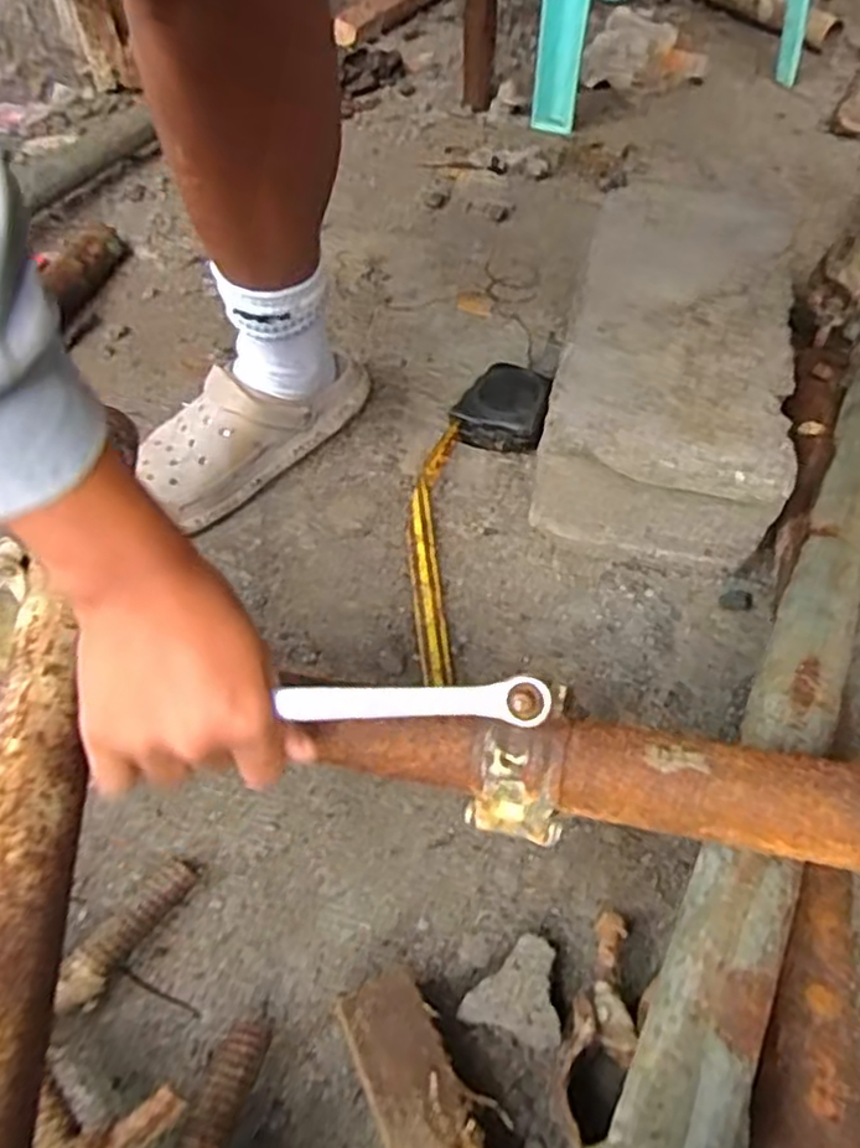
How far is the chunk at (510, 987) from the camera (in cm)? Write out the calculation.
Edges: (528, 933), (528, 1048)
Actual size ≈ 6.9 cm
Size in pixels = 1048 - 933 = 115 px
Focal length ≈ 810 px
Depth = focal length × actual size / size in pixels = 810 × 6.9 / 115 = 48.6 cm
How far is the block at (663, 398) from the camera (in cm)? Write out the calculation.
Edges: (656, 182), (656, 559)
Actual size ≈ 34.4 cm
Size in pixels = 559 - 182 = 377 px
Depth = focal length × actual size / size in pixels = 810 × 34.4 / 377 = 73.9 cm
